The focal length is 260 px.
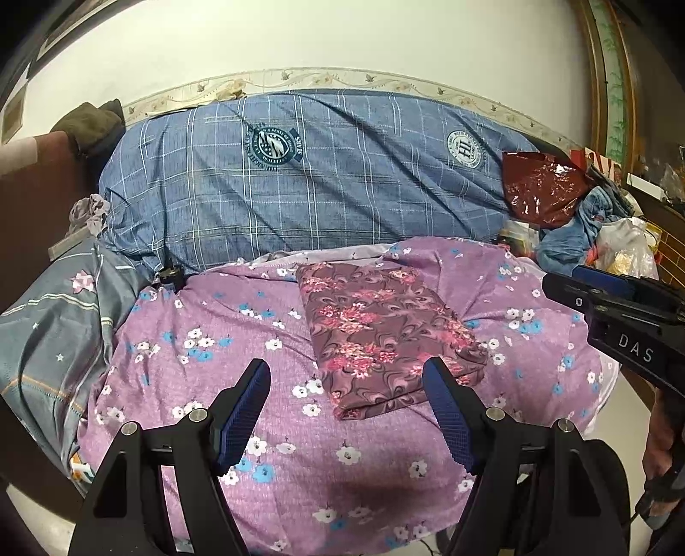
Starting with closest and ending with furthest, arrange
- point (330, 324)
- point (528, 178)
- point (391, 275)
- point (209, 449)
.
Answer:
point (209, 449) < point (330, 324) < point (391, 275) < point (528, 178)

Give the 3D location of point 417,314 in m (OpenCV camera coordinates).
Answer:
(0.119, 0.036, 0.427)

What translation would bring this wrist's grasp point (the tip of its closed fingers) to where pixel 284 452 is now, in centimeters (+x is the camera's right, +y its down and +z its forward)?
(-6.7, 14.6, 13.1)

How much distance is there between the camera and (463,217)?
0.723 meters

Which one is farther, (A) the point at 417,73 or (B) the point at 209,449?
(A) the point at 417,73

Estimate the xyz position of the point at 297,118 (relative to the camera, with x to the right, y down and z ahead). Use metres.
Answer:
(-0.120, -0.456, 0.586)

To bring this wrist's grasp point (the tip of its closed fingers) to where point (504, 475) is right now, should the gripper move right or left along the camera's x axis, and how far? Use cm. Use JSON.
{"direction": "right", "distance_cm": 4.1}

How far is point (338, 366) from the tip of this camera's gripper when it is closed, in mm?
225

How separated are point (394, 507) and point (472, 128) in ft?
3.142

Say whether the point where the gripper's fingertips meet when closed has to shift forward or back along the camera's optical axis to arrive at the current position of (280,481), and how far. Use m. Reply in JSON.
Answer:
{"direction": "forward", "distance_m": 0.105}

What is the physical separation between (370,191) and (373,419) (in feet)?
1.818

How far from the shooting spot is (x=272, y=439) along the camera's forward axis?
0.271 metres

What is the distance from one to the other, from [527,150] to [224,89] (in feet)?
3.545

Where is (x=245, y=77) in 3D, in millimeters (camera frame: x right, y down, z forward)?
(-335, -732, 642)

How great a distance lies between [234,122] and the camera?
0.556 m

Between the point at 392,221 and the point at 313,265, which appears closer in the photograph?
the point at 313,265

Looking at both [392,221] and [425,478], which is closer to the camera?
[425,478]

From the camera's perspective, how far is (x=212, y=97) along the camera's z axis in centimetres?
65.0

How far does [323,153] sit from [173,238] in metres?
0.443

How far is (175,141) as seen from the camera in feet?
1.729

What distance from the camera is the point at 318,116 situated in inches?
23.35

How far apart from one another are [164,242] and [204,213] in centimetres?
13.1

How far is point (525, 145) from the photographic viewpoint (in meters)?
0.693

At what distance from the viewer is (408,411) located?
313 millimetres

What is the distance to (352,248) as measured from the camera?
26.61 inches

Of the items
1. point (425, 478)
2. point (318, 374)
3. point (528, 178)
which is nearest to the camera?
point (425, 478)

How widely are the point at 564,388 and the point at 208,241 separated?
0.820m
